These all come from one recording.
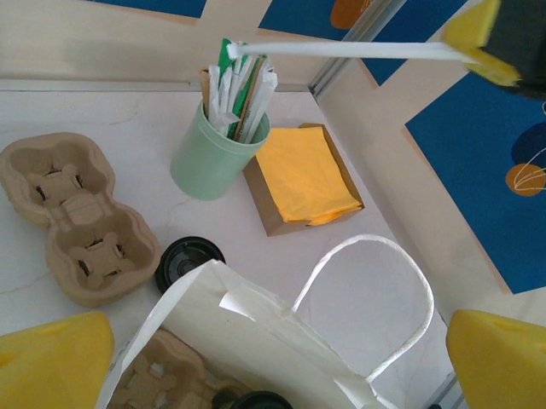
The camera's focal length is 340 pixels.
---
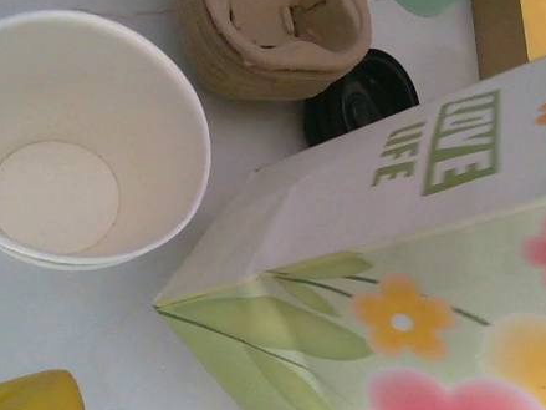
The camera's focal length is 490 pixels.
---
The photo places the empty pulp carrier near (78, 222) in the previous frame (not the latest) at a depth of 37.2 centimeters.
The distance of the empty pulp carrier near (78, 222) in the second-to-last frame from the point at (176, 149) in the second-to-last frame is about 24.2 centimeters.
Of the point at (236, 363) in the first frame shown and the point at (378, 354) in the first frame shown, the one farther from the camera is the point at (378, 354) in the first frame shown.
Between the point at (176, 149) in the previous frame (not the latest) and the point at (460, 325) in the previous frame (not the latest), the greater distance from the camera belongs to the point at (176, 149) in the previous frame (not the latest).
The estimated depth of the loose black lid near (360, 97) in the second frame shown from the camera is 35.9 centimeters.
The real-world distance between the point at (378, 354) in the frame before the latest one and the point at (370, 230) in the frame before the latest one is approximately 25.5 centimeters.
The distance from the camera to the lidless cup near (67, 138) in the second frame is 26.6 centimeters.
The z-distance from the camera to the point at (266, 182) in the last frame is 23.9 centimeters.
